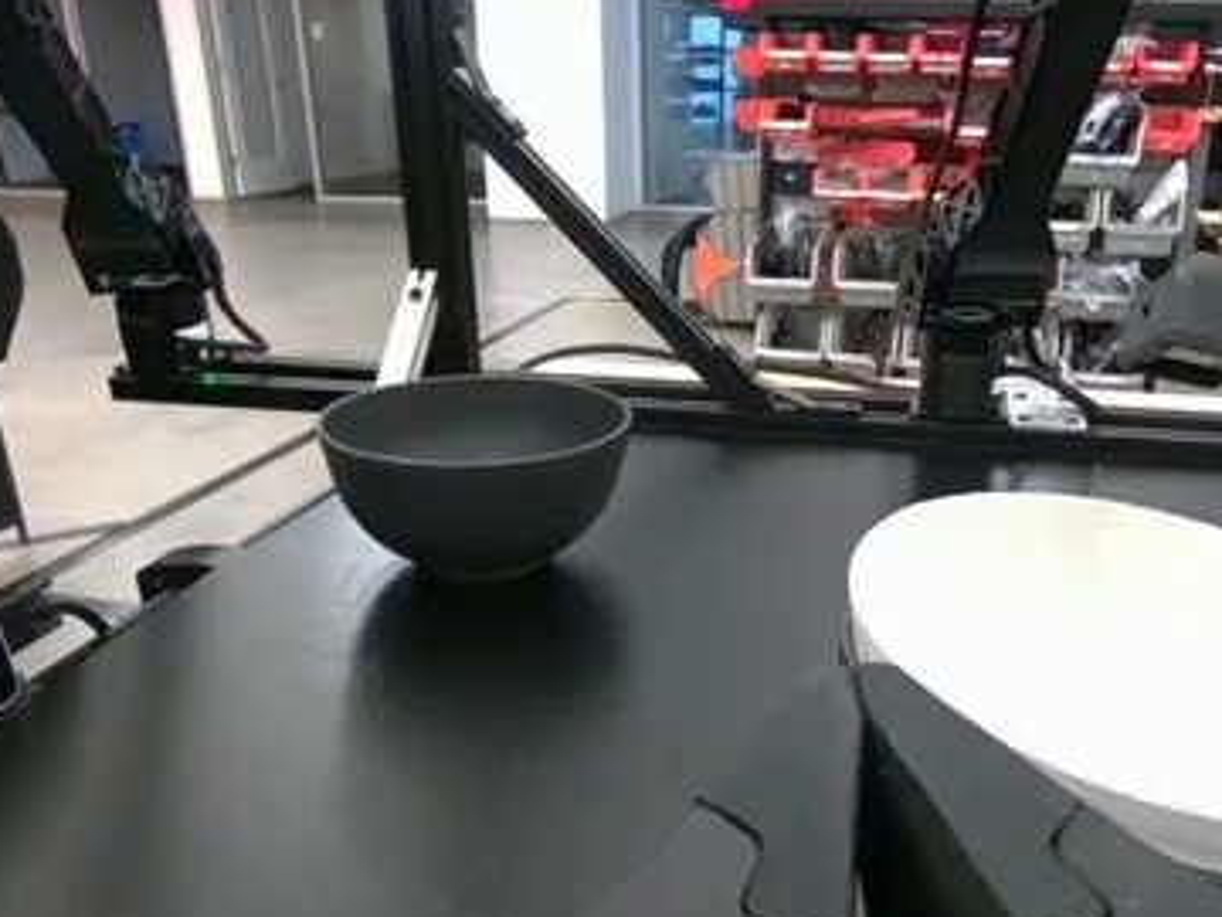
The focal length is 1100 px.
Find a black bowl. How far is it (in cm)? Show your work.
Pixel: (507, 466)
Edge pixels: (330, 477), (616, 477)
Apparent span = 616 − 330 = 286 px
Real span ≈ 12.6 cm
Distance = focal length × real span ÷ apparent span = 1100 × 12.6 ÷ 286 = 48.5 cm
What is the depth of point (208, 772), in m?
0.382
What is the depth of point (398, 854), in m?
0.344
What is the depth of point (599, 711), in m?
0.420
